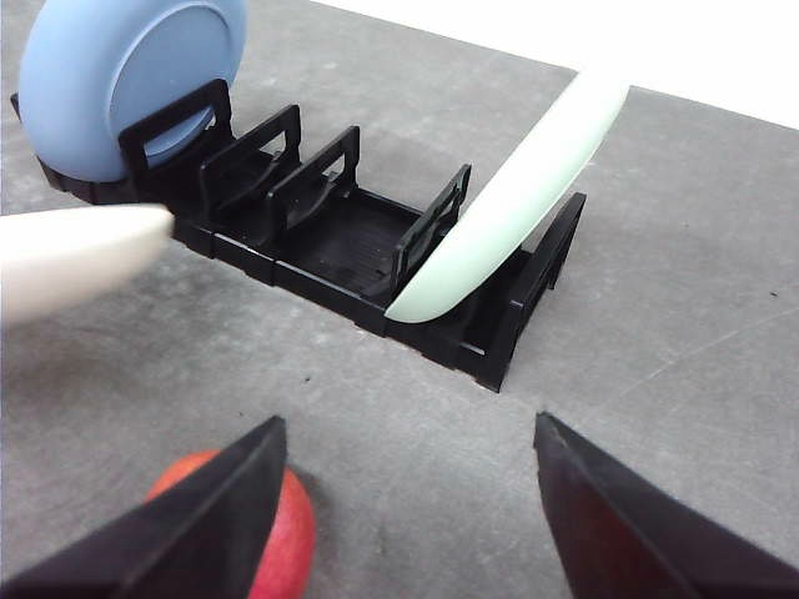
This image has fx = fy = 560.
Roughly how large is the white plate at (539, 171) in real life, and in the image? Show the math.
Real span: about 14.8 cm
Opposite edges: (417, 322), (614, 80)
Span in pixels = sqrt((614 - 417)^2 + (322 - 80)^2) = 312 px
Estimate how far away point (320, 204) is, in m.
0.43
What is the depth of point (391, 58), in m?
0.67
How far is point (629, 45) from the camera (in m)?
0.63
